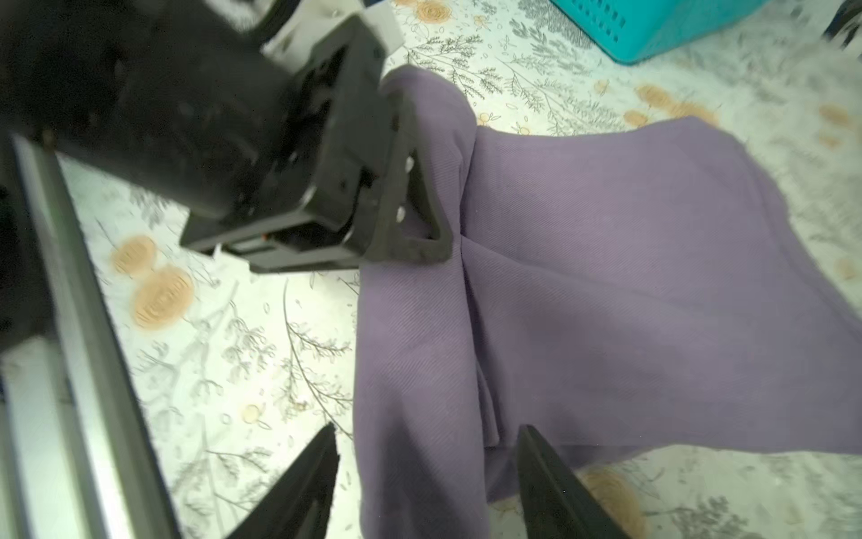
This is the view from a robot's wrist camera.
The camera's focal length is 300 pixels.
Operator: how far till the fingertips are even with the cloth seen at 617,332
Use a full sentence.
Robot: Counting only the direction the gripper points, the cloth seen at 617,332 is ahead of the jaw tips by 80 millimeters.
Operator: With depth held fixed, what translation aligns the gripper with the teal basket seen at 635,28? Use a full sentence.
Robot: Lining the jaws up with the teal basket seen at 635,28 requires a translation of 184 millimeters right and 147 millimeters up.
Operator: The cloth seen at 617,332, left of the hand or right of it? Use a full sentence.
Robot: Relative to my fingers, the cloth seen at 617,332 is on my right.
Operator: Is the teal basket seen at 635,28 beyond where the jaws end up after a 110 millimeters advance along their pointing direction?
Robot: yes
